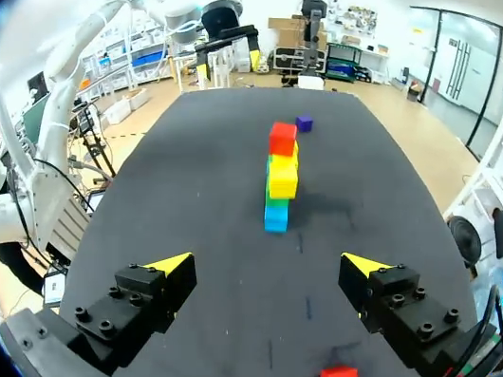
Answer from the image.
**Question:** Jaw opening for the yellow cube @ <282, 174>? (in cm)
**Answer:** About 3.2 centimeters, judging by the image.

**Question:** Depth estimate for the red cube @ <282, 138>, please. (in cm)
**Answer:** It's roughly 22.8 centimeters from the lens.

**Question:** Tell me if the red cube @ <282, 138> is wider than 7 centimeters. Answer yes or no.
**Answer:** no

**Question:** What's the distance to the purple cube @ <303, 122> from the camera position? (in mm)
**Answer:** I'd estimate 441 millimeters.

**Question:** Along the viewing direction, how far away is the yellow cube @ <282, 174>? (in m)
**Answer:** Roughly 0.223 meters.

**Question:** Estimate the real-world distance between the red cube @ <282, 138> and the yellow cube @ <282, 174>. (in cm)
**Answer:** About 4.3 centimeters.

